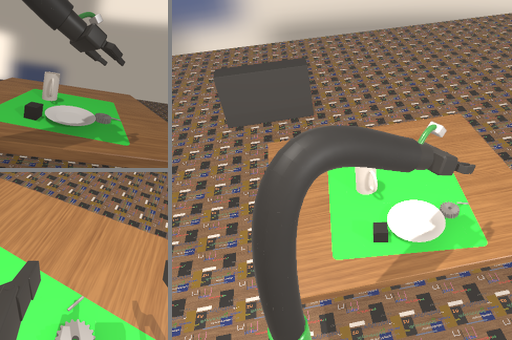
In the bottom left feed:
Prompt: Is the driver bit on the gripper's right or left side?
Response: left

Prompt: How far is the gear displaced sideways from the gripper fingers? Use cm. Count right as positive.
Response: -2

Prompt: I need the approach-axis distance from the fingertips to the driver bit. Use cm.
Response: 14

